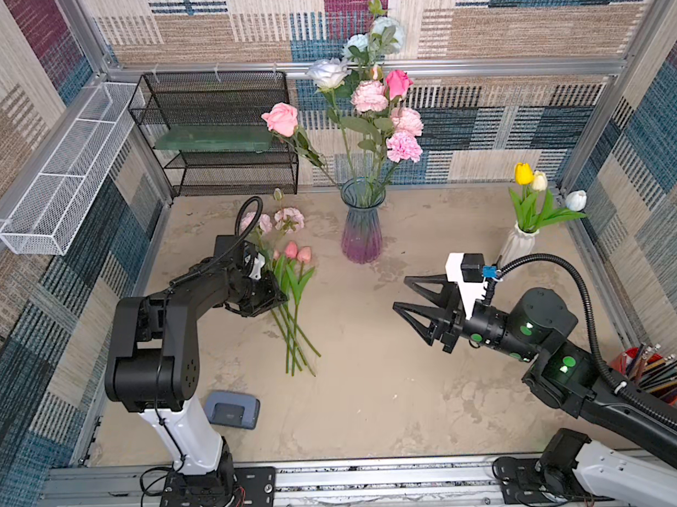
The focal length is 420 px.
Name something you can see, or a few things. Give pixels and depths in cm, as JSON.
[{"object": "white tulip bud", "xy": [577, 199], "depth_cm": 78.3}, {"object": "black wire shelf rack", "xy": [211, 129], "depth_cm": 108.9}, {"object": "white wire mesh basket", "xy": [95, 129], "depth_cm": 88.2}, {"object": "pencils in red cup", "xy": [661, 368], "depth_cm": 74.6}, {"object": "yellow tulip", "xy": [523, 175], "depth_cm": 83.3}, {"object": "purple glass vase", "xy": [362, 197], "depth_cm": 95.5}]
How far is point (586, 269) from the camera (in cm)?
106.7
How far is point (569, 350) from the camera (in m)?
0.57
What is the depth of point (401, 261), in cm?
106.9
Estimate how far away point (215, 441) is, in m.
0.65
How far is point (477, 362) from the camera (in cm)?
90.5
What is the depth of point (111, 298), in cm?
97.8
